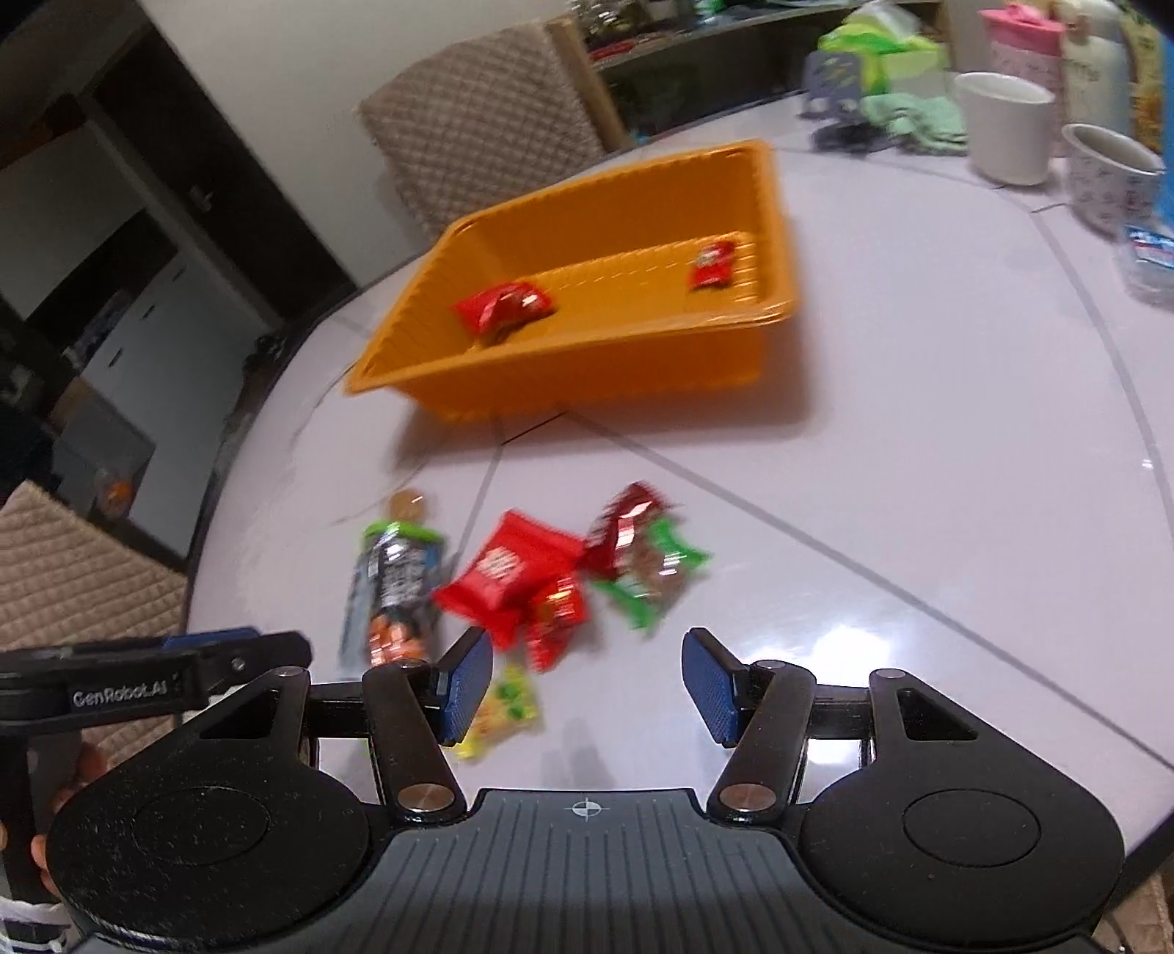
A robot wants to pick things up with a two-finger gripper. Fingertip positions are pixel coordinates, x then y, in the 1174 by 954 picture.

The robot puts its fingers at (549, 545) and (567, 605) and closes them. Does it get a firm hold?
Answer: No

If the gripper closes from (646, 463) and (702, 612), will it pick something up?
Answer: No

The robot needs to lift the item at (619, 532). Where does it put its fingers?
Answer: [[552, 506], [597, 656]]

